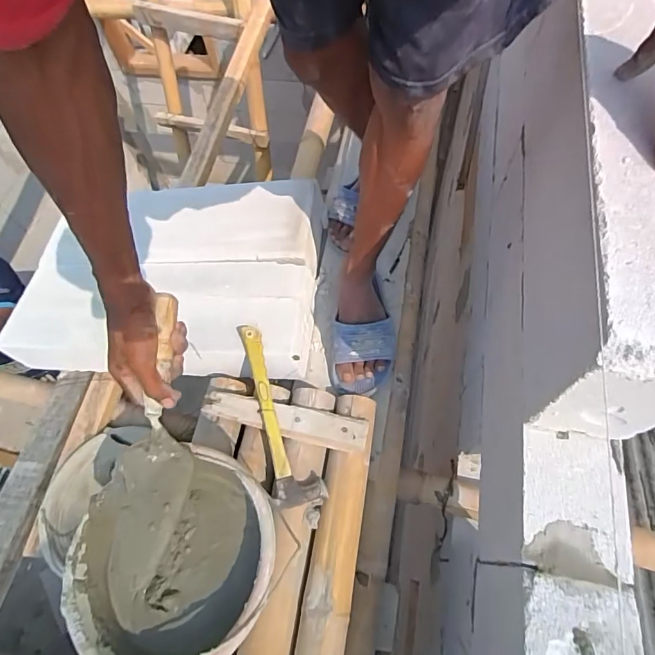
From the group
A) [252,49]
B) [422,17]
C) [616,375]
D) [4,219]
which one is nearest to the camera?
[616,375]

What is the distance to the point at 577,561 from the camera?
16.87 inches

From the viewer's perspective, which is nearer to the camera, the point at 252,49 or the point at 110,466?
the point at 110,466

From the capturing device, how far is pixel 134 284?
464mm

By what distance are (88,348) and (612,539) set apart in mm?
878

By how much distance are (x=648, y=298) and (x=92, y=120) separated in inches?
17.12

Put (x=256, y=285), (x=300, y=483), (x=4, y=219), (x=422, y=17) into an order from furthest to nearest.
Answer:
(x=4, y=219) → (x=256, y=285) → (x=300, y=483) → (x=422, y=17)

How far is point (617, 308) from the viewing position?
0.324m

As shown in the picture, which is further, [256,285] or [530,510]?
[256,285]

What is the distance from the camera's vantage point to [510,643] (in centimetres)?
43.1

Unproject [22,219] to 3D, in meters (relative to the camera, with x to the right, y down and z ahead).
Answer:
(-1.399, -0.494, 2.049)

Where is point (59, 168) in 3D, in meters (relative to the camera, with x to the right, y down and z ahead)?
(-0.209, -0.125, 0.350)

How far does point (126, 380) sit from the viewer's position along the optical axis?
1.630 feet

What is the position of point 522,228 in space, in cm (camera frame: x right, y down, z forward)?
(25.9, -13.2, 60.0)

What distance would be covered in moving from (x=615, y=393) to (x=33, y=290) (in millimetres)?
985

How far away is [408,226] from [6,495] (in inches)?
35.10

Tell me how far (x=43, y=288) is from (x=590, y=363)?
0.952 meters

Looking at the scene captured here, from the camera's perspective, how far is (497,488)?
21.99 inches

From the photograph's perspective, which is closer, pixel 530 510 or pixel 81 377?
pixel 530 510

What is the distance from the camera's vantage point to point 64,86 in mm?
313

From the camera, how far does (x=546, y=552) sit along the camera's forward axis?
1.420 ft

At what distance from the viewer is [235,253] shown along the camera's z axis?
33.50 inches

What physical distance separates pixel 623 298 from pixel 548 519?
0.242 meters
